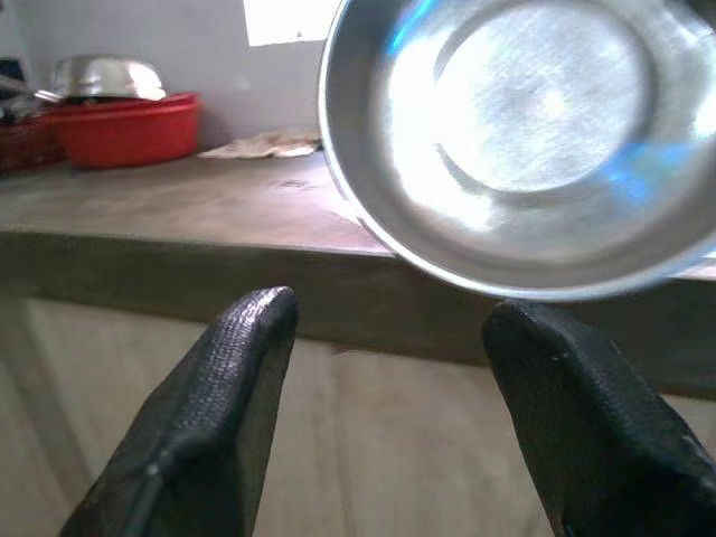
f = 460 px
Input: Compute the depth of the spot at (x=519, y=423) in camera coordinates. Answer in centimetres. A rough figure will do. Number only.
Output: 9
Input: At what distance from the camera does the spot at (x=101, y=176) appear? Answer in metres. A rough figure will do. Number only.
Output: 0.77
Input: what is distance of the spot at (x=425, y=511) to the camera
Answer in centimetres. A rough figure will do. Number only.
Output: 44
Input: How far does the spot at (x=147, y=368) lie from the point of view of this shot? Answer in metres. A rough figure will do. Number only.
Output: 0.48
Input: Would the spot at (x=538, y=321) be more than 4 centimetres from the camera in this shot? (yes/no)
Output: Yes
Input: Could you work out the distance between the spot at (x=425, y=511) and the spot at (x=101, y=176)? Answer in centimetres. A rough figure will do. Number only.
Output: 72
